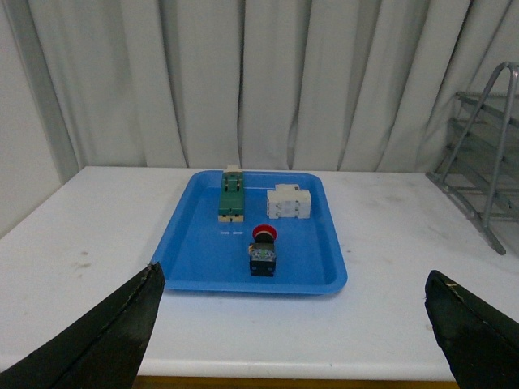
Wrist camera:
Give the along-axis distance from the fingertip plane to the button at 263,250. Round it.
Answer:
28 cm
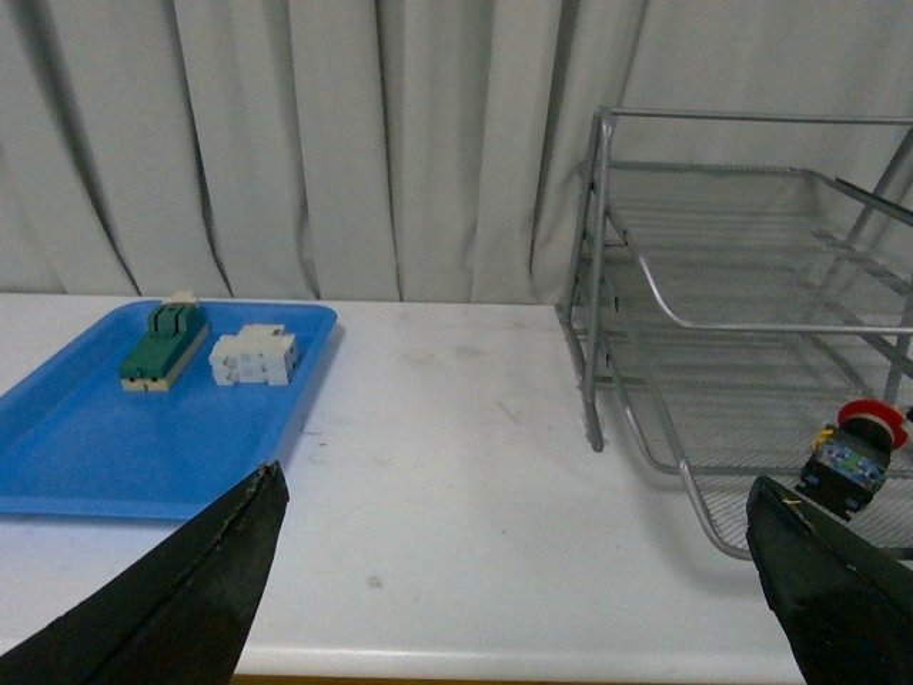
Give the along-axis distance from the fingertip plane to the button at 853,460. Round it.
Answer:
16 cm
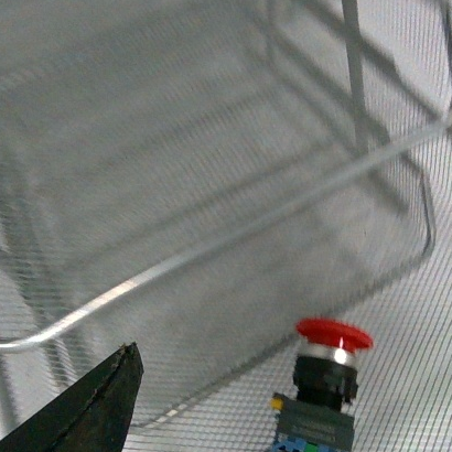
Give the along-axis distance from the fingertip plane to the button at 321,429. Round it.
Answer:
6 cm
